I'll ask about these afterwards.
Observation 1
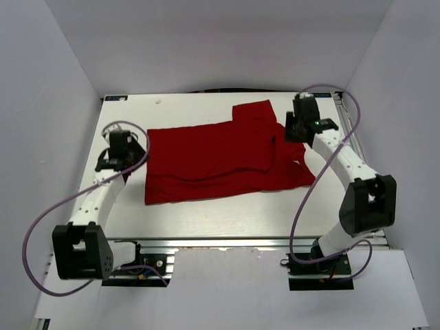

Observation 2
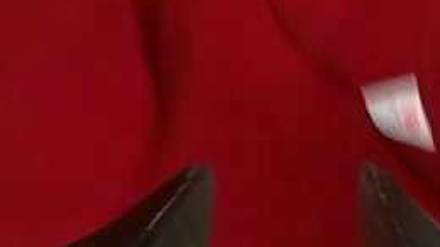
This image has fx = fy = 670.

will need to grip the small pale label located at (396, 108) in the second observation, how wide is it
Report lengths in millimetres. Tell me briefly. Roughly 21 mm.
